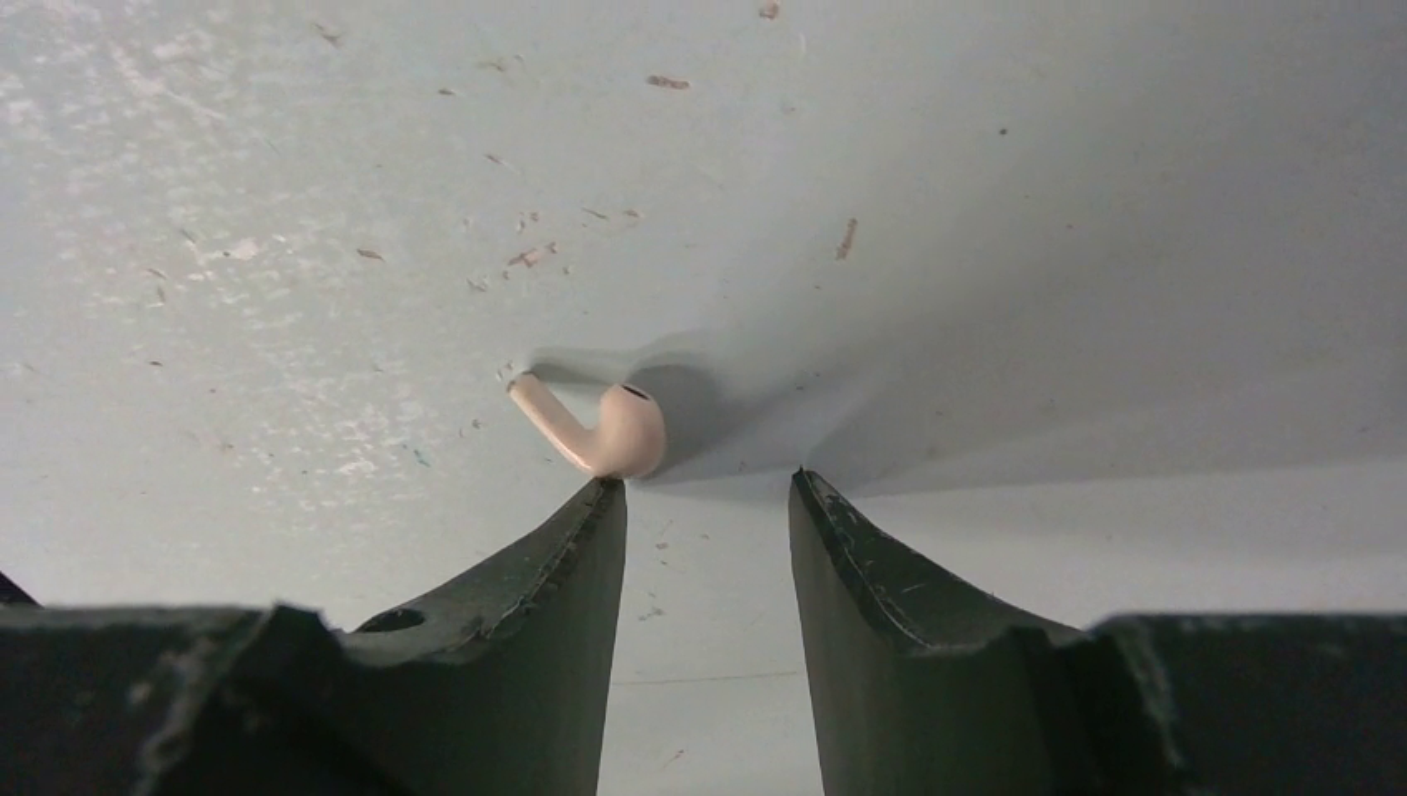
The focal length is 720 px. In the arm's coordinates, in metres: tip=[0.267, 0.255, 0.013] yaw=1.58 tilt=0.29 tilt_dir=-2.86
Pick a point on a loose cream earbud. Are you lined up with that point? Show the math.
Loose cream earbud: pixel (594, 433)
Where the gripper would land: (707, 476)
Gap right in the image: about -0.023 m
Gap up in the image: about 0.011 m
Image right, in the arm's axes = (cos(yaw), sin(yaw)) = (cos(1.58), sin(1.58)) = (-0.009, 1.000)
Image up, in the arm's axes = (-sin(yaw), cos(yaw)) = (-1.000, -0.009)
Move = gap right * image right + gap up * image up = -0.023 * (-0.009, 1.000) + 0.011 * (-1.000, -0.009) = (-0.011, -0.023) m
Target = tip + move = (0.267, 0.255) + (-0.011, -0.023) = (0.256, 0.232) m
Distance to move = sqrt((-0.011)^2 + (-0.023)^2) = 0.025 m
Lined up (within 0.02 m)? 0.025 >= 0.02, so no
